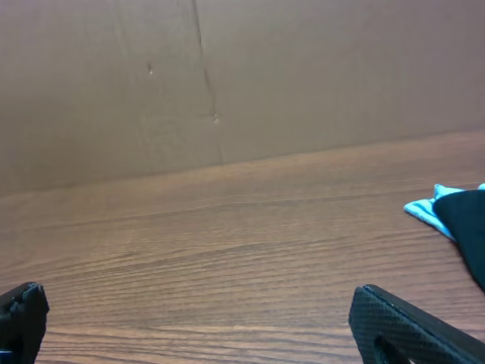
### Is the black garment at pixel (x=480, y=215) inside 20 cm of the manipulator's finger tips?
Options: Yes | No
No

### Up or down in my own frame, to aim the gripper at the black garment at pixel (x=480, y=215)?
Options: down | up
down

